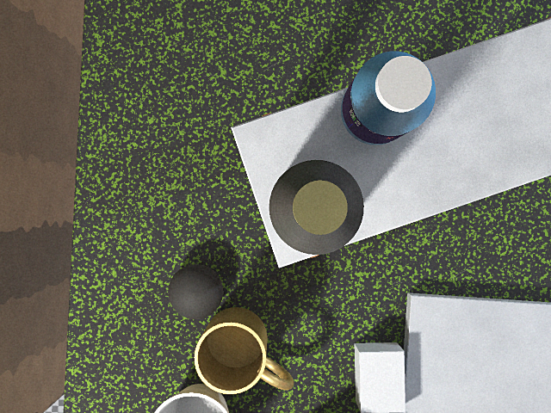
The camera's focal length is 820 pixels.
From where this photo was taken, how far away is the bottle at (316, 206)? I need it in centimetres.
45.0

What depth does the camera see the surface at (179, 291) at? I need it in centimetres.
82.0

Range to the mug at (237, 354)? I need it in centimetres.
87.0

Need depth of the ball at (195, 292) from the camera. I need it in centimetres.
81.7

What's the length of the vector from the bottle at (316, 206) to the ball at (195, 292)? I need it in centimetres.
39.0

